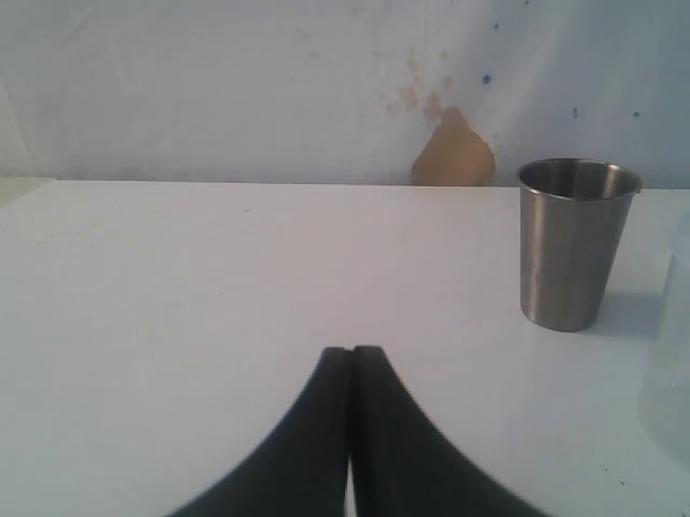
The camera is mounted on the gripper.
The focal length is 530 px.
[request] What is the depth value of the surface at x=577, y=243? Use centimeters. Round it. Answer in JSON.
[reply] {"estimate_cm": 39}
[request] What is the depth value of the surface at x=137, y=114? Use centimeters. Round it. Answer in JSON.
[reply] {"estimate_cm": 74}
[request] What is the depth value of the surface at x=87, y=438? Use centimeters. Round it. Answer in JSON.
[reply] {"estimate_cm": 35}
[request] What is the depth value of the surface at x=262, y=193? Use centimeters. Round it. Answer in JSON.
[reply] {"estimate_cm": 73}
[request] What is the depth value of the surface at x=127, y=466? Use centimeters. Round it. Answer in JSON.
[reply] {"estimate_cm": 33}
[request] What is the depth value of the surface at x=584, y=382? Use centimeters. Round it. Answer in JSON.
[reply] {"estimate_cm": 38}
